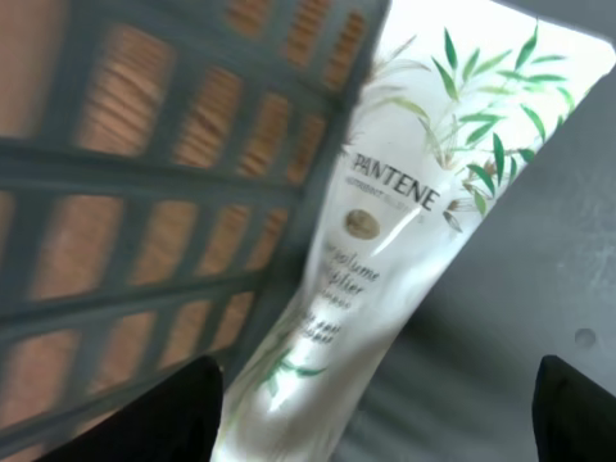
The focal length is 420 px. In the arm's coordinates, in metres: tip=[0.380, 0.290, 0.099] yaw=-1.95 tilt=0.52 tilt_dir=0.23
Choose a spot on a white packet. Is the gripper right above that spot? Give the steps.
White packet: pixel (485, 75)
Where the gripper would land: (429, 307)
Gap right in the image ≈ 0.022 m
Gap up in the image ≈ 0.084 m
Image right, in the arm's axes = (cos(yaw), sin(yaw)) = (cos(-1.95), sin(-1.95)) = (-0.370, -0.929)
Image up, in the arm's axes = (-sin(yaw), cos(yaw)) = (0.929, -0.370)
Move = gap right * image right + gap up * image up = 0.022 * (-0.370, -0.929) + 0.084 * (0.929, -0.370) = (0.070, -0.052) m
New position = tip + move = (0.380, 0.290) + (0.070, -0.052) = (0.450, 0.238) m
Distance to move = sqrt(0.070^2 + (-0.052)^2) = 0.087 m
Lined up (within 0.02 m)? 0.087 >= 0.02, so no
